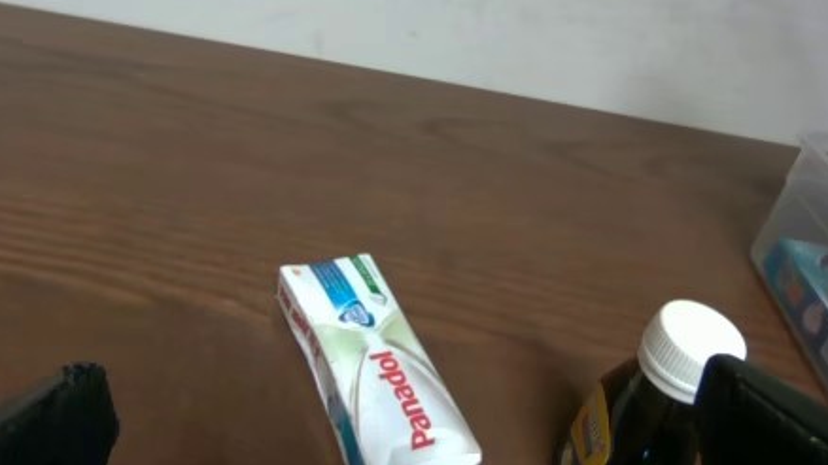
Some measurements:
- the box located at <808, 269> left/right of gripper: right
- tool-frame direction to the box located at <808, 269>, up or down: down
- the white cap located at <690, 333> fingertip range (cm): 15.3
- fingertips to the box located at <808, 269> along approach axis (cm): 25.4
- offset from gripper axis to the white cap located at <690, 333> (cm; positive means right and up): (10.2, -6.8)
